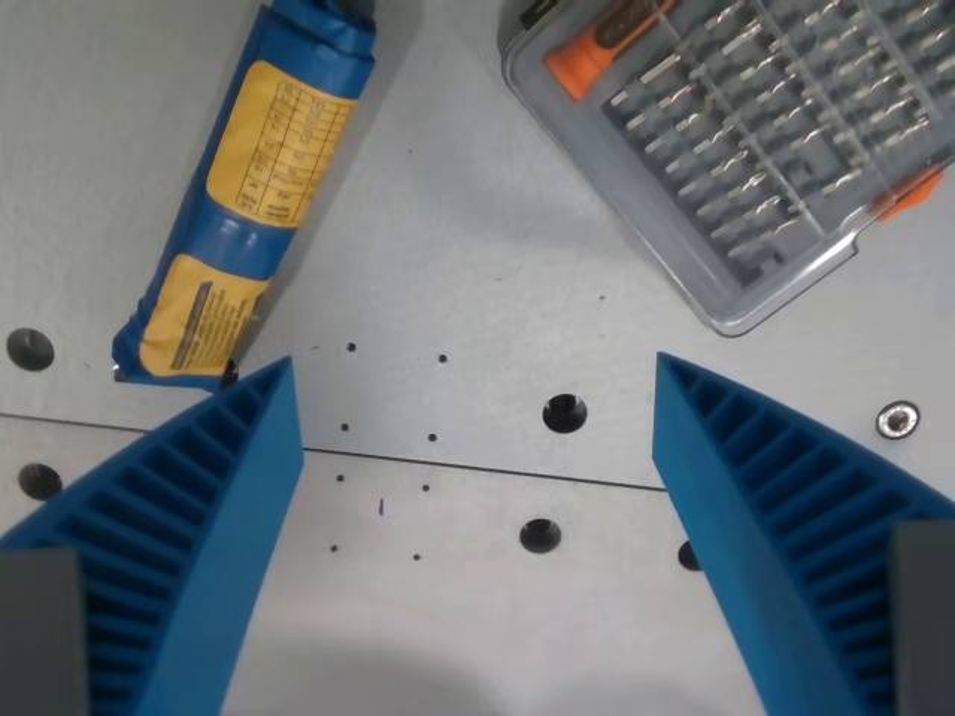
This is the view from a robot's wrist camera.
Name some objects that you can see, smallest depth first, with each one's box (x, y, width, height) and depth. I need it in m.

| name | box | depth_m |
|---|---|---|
| blue battery pack | [113, 0, 263, 389] | 0.281 |
| orange screwdriver handle | [546, 0, 133, 101] | 0.293 |
| screwdriver bit set case | [503, 0, 452, 336] | 0.307 |
| metal washer | [876, 401, 45, 39] | 0.374 |

